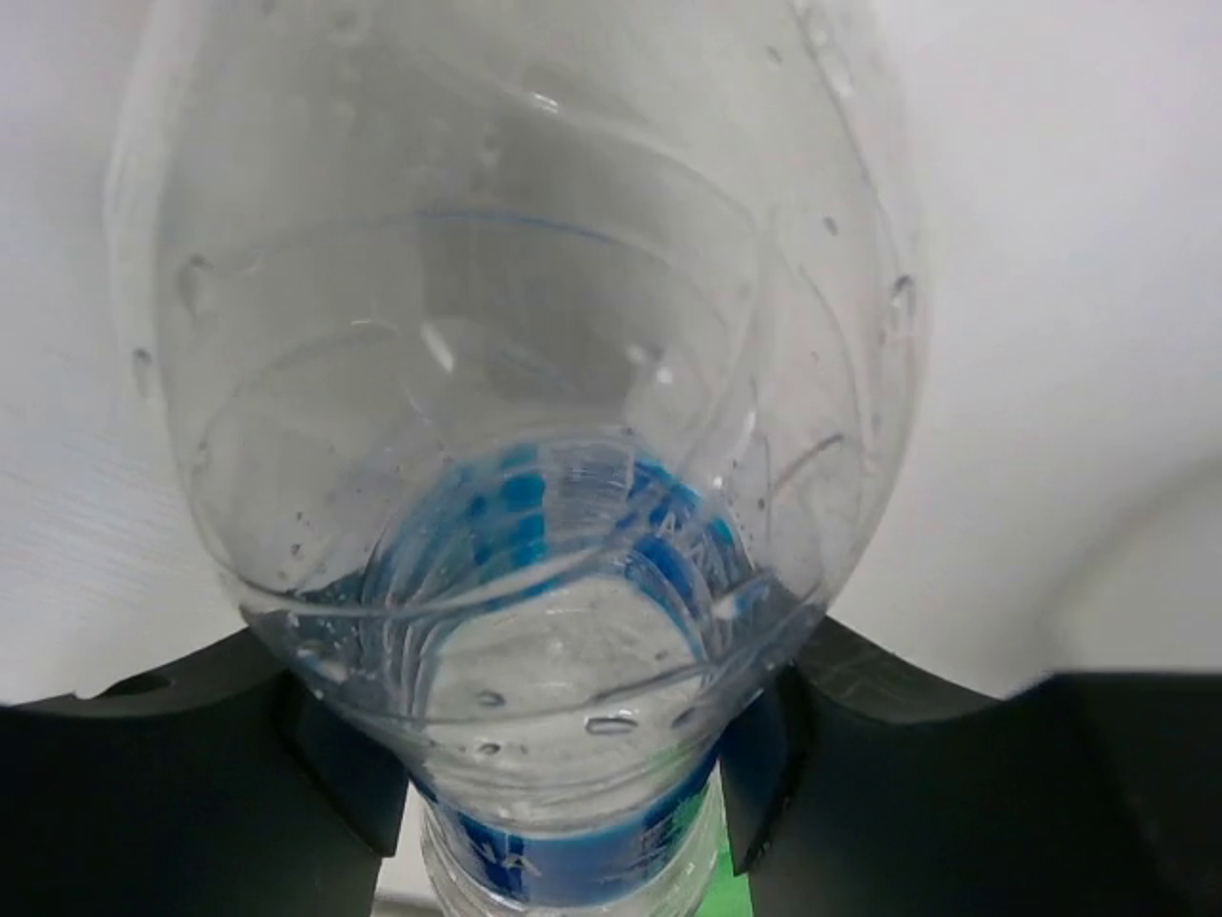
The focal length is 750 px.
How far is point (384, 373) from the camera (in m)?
0.186
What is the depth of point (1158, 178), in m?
0.173
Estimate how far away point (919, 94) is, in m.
0.156
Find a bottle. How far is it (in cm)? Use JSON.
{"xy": [520, 310], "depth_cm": 17.9}
